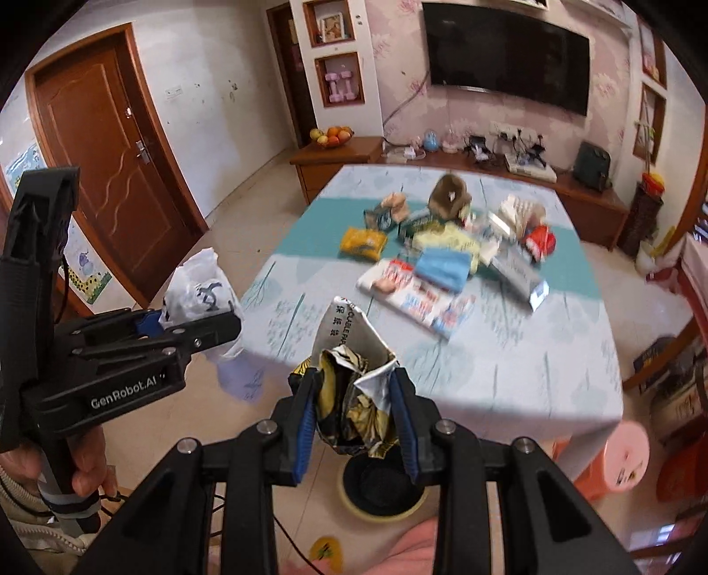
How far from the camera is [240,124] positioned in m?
2.109

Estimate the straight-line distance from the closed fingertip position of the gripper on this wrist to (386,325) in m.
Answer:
0.264

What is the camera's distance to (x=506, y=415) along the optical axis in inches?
11.23

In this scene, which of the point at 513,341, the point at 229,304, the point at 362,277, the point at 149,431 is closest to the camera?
the point at 229,304

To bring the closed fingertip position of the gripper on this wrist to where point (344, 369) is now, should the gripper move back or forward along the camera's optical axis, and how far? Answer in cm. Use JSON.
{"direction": "back", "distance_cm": 2.1}

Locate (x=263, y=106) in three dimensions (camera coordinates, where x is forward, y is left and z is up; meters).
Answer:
(2.319, 1.031, 2.231)

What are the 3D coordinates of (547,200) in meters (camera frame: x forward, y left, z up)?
(0.565, -0.529, 0.287)

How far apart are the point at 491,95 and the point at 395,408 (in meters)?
1.967

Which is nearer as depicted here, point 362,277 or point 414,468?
point 414,468

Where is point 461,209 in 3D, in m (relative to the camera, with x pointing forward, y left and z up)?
(0.499, -0.218, 0.195)

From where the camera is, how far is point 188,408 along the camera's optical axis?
1035 millimetres

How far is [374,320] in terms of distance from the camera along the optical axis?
399 millimetres

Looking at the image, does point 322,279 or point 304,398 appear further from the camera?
point 322,279

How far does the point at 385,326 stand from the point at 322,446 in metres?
0.718

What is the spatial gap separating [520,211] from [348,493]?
2.689 feet

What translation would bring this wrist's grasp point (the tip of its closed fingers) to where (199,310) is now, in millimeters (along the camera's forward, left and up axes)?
(15, 95, 33)

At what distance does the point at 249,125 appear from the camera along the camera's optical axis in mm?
2241

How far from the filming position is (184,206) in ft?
5.970

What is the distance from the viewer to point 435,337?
365 millimetres

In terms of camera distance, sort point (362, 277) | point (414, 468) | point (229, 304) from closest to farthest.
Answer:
point (414, 468) → point (229, 304) → point (362, 277)

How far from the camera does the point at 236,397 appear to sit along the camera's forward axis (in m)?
0.539

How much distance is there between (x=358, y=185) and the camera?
0.682 meters

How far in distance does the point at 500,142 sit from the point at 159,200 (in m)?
2.605

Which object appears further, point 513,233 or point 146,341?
point 513,233

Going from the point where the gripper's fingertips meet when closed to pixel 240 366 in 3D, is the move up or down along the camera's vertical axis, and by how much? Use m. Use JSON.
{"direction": "down", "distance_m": 0.088}

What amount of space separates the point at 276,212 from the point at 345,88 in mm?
1101

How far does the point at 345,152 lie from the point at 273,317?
131.4 centimetres
